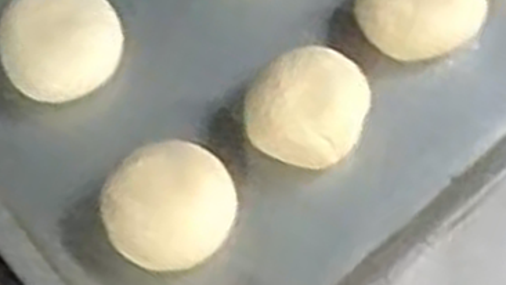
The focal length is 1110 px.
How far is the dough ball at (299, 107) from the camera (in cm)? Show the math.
Edge pixels: (243, 106), (370, 106)
True size ~ 5.3 cm
Size in the image = 370 - 243 = 127 px
Distance from the camera = focal length * true size / size in the image = 1110 * 5.3 / 127 = 46.3 cm
